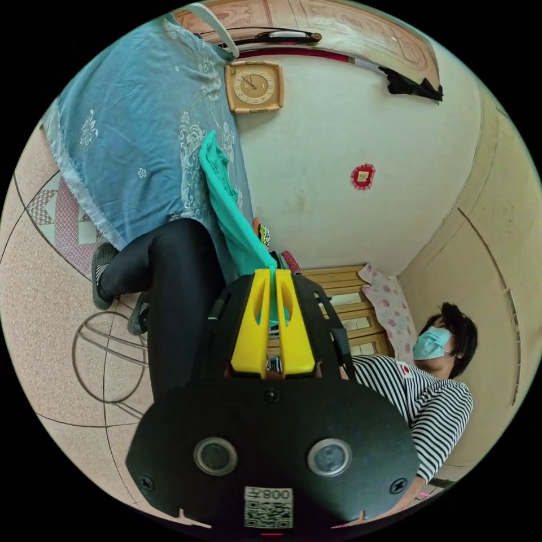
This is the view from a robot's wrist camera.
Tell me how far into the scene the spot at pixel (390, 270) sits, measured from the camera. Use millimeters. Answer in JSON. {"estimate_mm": 4320}
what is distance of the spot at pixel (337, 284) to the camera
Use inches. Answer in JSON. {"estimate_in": 150.4}
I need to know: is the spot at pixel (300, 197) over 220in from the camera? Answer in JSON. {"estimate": false}
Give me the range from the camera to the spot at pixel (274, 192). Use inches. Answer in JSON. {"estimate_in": 92.0}
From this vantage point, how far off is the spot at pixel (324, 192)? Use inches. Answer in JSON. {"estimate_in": 91.6}
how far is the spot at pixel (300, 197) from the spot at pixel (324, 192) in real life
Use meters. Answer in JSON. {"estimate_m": 0.427}
